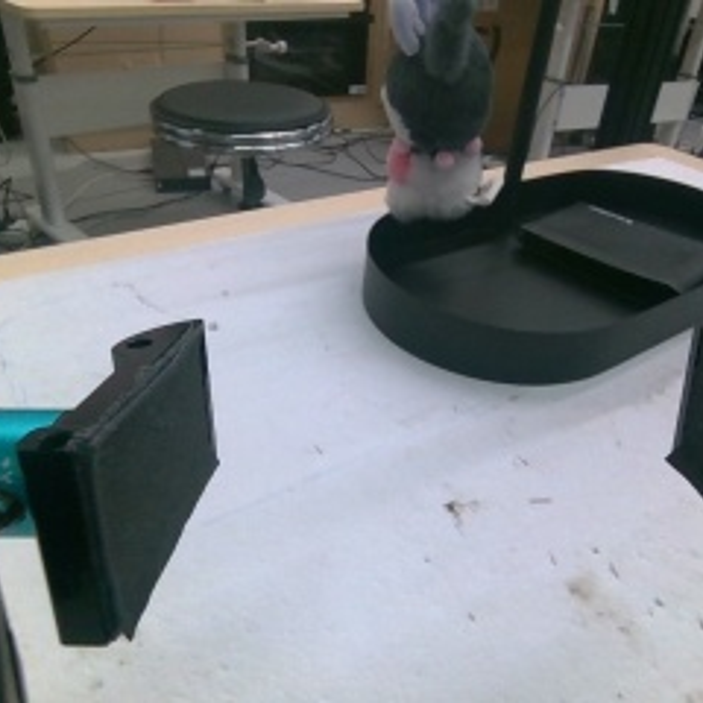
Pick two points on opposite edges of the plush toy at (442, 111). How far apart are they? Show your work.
Real size ≈ 5.2 cm
Edges: (388, 111), (487, 111)
Apparent size = 487 − 388 = 99 px
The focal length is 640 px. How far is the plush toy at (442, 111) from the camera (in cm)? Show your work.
Depth = focal length × real size ÷ apparent size = 640 × 5.2 ÷ 99 = 33.6 cm
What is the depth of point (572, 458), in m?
0.263
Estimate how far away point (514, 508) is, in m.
0.237
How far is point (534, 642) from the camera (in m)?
0.193
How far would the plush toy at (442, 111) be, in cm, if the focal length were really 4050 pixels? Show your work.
Depth = focal length × real size ÷ apparent size = 4050 × 5.2 ÷ 99 = 212.7 cm
